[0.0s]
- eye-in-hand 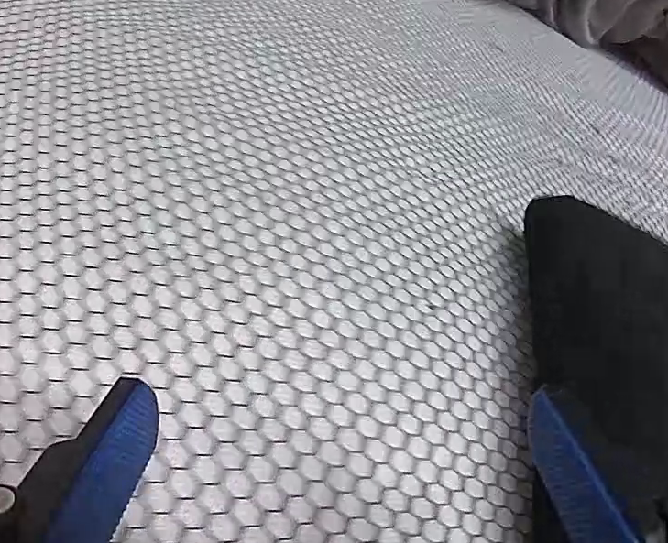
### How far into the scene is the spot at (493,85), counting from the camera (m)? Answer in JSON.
{"result_m": 0.463}

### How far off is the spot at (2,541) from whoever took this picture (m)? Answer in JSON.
{"result_m": 0.064}

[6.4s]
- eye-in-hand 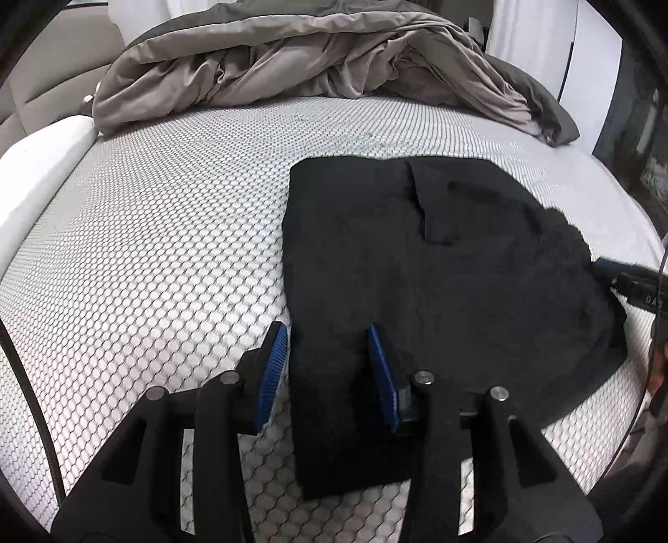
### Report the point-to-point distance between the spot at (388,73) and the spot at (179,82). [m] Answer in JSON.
{"result_m": 0.524}

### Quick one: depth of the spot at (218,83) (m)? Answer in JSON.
{"result_m": 0.449}

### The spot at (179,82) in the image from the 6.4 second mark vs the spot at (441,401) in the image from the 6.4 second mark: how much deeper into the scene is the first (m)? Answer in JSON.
{"result_m": 0.358}

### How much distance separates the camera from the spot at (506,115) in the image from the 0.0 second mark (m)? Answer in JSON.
{"result_m": 0.435}

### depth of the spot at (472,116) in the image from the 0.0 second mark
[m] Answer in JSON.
{"result_m": 0.411}

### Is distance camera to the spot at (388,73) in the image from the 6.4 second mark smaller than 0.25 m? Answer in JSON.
{"result": false}

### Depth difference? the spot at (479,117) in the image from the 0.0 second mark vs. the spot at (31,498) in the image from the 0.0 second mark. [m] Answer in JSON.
{"result_m": 0.343}

